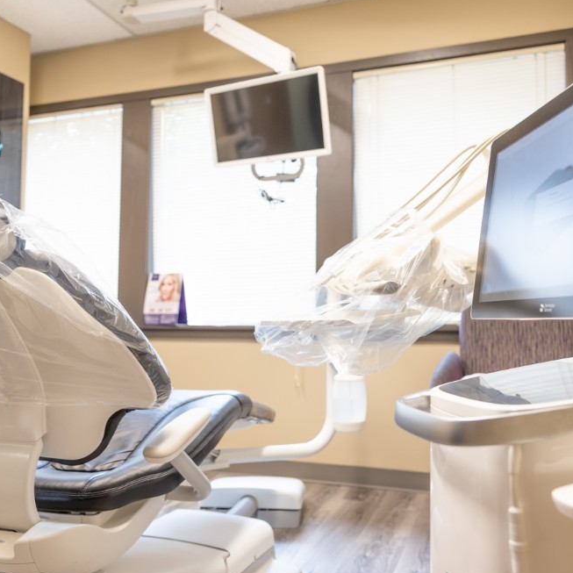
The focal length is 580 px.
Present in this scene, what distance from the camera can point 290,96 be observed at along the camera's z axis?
9.01 ft

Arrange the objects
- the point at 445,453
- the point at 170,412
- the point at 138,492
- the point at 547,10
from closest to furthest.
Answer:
the point at 445,453 → the point at 138,492 → the point at 170,412 → the point at 547,10

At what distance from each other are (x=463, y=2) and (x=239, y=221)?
60.7 inches

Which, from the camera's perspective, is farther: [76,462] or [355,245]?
[355,245]

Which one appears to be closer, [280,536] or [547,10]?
[280,536]

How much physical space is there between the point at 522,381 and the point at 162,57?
3104 mm

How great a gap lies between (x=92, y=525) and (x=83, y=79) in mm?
3070

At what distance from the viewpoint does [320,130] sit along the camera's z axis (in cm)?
270

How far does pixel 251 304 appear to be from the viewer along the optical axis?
10.2 ft

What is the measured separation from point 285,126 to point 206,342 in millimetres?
1197

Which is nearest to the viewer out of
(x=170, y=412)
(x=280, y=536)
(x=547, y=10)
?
(x=170, y=412)

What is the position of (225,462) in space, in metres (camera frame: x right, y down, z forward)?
(-0.19, 0.55, 1.81)

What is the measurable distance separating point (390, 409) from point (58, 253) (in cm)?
209

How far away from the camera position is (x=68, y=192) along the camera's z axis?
3534 millimetres

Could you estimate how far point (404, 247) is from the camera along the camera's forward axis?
1.16 metres

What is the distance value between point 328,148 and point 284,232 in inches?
22.3

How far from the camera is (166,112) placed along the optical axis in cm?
335

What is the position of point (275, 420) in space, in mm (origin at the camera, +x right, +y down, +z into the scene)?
(-54, 684, 2966)

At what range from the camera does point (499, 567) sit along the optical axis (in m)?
0.61

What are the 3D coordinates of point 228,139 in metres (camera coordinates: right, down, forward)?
(-0.29, -0.74, 2.93)

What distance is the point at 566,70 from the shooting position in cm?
261

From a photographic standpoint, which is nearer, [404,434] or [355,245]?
[355,245]

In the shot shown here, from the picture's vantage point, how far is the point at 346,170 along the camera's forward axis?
2.93 m
